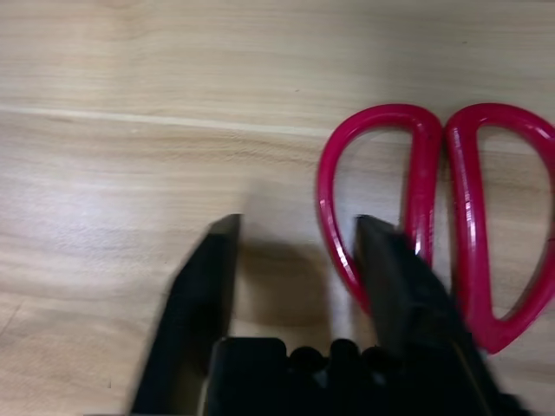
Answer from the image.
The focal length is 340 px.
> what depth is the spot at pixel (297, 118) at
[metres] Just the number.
0.135
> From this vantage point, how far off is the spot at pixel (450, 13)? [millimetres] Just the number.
138
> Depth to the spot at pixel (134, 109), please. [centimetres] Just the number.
14.5
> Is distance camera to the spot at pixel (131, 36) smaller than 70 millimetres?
No
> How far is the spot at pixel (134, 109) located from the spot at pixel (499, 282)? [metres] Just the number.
0.155
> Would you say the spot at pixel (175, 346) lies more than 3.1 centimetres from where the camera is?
Yes
